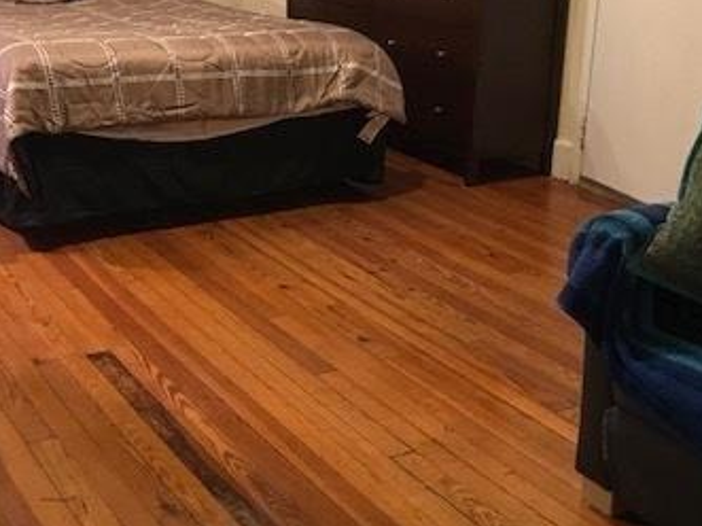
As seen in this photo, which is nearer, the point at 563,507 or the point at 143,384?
the point at 563,507

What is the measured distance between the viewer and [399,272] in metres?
3.47

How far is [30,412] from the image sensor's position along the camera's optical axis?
2.48 meters

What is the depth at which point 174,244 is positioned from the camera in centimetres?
366

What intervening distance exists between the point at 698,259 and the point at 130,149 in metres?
2.24

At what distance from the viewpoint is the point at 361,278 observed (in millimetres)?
3403

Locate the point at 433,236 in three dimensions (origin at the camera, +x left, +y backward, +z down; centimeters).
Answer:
(-29, -384, -10)

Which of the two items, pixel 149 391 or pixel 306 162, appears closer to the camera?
pixel 149 391

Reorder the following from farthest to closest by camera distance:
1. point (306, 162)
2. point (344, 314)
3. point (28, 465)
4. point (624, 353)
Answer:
point (306, 162) → point (344, 314) → point (28, 465) → point (624, 353)

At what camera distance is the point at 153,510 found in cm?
212

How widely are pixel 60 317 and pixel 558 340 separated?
1.39 meters

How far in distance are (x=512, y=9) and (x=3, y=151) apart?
2.06 metres

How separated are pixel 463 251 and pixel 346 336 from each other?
854 mm

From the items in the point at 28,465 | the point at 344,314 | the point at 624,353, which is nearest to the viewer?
the point at 624,353

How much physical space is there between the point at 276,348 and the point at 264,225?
110 centimetres

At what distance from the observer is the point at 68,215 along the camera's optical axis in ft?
11.7

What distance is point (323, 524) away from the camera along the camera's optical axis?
2.09 m

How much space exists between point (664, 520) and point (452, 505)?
1.36ft

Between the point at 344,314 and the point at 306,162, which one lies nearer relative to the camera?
the point at 344,314

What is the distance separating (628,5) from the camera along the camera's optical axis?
4101 mm

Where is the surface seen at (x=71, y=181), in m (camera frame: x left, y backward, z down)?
(0.93, -3.55, -0.27)

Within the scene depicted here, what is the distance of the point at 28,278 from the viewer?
10.8 ft

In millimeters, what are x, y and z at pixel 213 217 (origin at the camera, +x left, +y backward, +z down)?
(511, -3984, -170)
